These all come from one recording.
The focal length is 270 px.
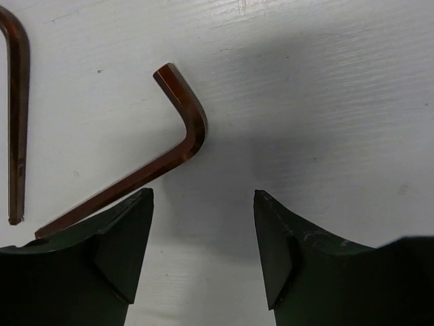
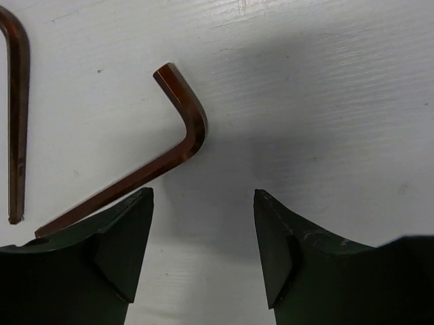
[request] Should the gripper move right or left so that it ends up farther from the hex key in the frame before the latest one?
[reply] Right.
